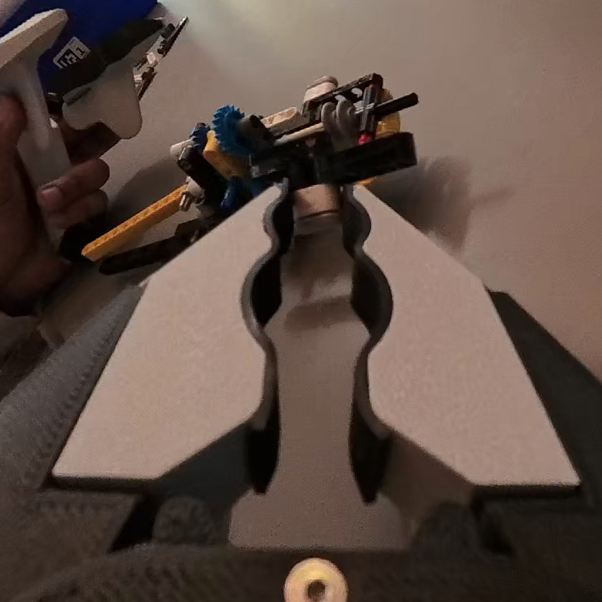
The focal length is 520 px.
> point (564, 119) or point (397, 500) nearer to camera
point (397, 500)
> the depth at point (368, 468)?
8 cm
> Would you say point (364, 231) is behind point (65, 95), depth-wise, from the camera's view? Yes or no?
no
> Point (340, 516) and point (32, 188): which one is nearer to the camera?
point (340, 516)
